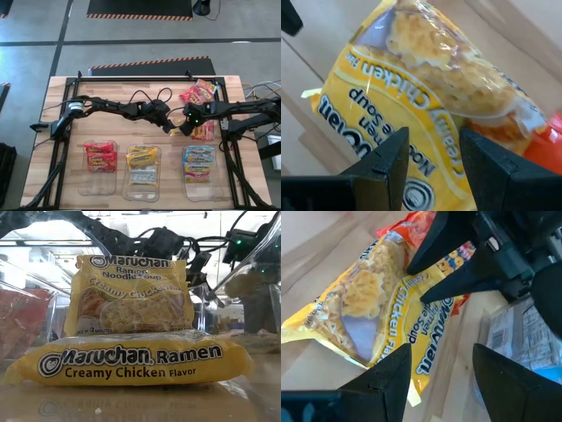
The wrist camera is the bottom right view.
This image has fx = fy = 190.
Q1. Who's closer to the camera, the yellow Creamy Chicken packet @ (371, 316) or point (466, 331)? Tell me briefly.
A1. The yellow Creamy Chicken packet @ (371, 316) is nearer.

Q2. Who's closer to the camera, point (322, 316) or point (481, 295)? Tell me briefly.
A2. Point (322, 316) is nearer.

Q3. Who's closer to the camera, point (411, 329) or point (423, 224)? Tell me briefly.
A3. Point (411, 329) is nearer.

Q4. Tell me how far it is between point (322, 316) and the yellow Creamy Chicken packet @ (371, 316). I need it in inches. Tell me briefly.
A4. 1.2 in or so.

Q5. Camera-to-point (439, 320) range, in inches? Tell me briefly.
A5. 7.0 in or so.

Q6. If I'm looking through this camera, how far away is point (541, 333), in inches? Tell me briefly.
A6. 7.9 in from the camera.

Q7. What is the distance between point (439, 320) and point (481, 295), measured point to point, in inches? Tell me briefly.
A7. ~7.2 in

